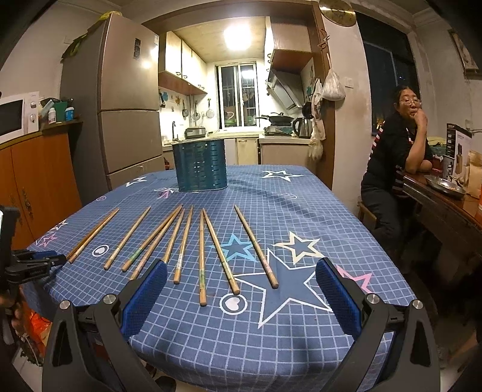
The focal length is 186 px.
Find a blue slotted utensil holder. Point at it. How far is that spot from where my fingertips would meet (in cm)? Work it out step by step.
Where the fingertips would meet: at (242, 256), depth ≈ 12.9 cm
Blue slotted utensil holder: at (201, 164), depth ≈ 48.4 cm
Ahead = object depth - fingertip depth = 48.4 - 12.9 = 35.5 cm
Right of the fingertips ≈ -10.7 cm
Down from the fingertips ≈ -14.6 cm
Distance = sqrt(ahead^2 + right^2 + down^2) = sqrt(35.5^2 + (-10.7)^2 + (-14.6)^2) = 39.8 cm
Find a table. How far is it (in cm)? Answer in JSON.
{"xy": [301, 337], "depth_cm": 12.3}
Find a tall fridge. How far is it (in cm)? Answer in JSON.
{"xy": [126, 100], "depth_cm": 81.4}
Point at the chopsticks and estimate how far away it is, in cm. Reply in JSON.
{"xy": [184, 240], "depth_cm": 27.6}
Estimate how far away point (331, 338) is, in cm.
11.5
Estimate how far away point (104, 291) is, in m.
0.169
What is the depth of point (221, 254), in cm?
23.9
